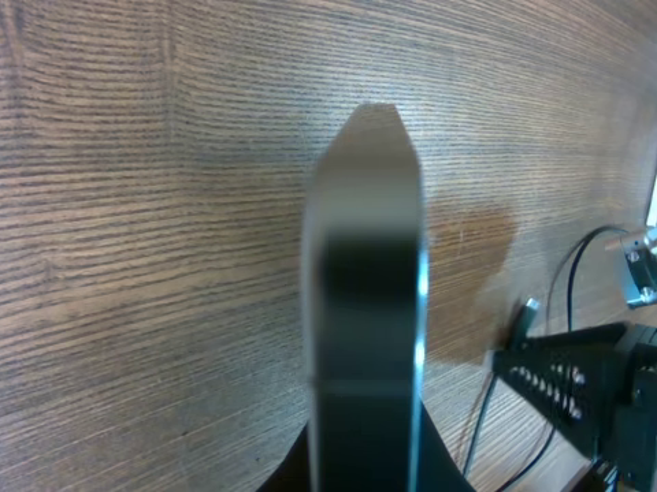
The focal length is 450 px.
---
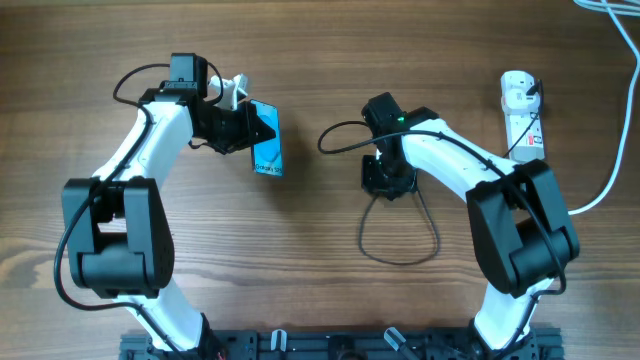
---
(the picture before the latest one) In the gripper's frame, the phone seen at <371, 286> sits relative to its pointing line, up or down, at 45 mm up.
